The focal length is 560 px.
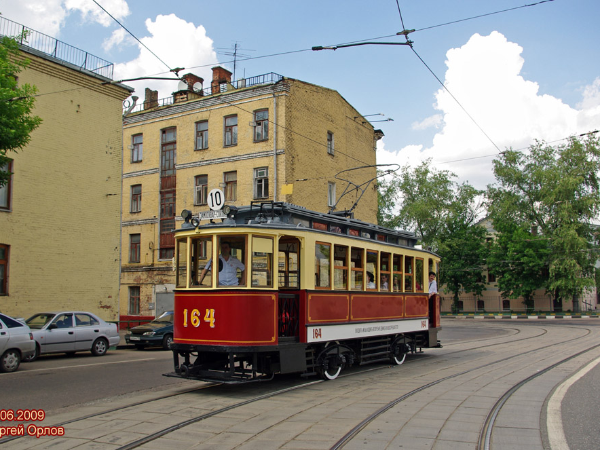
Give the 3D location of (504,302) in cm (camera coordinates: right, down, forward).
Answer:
(2064, 780, 5646)

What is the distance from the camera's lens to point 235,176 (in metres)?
31.1

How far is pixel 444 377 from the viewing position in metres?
11.2

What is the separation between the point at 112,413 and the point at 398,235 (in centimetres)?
841

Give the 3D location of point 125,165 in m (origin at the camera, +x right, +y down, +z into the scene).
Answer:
(-11.18, -3.83, 35.50)

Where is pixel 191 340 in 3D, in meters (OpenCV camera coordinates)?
(-1.85, 1.96, 9.41)

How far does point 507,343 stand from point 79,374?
48.0ft

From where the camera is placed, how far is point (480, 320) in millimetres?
45856

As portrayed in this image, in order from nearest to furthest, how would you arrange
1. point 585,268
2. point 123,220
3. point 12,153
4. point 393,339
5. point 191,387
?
point 191,387, point 393,339, point 12,153, point 123,220, point 585,268

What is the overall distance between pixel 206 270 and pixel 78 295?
12559mm

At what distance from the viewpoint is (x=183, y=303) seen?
968 cm

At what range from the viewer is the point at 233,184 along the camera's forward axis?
1225 inches

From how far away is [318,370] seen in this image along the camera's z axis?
35.4 ft

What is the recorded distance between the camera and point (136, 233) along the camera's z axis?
3442 centimetres

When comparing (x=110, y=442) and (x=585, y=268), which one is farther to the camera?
(x=585, y=268)

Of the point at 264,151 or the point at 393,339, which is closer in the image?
the point at 393,339

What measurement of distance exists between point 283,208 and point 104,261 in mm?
13214

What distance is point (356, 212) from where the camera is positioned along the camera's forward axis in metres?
35.3

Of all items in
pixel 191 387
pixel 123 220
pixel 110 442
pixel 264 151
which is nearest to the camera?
pixel 110 442

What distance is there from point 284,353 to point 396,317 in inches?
180

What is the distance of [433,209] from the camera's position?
55.2 meters

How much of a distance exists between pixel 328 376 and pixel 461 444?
493 cm

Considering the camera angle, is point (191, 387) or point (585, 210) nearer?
point (191, 387)
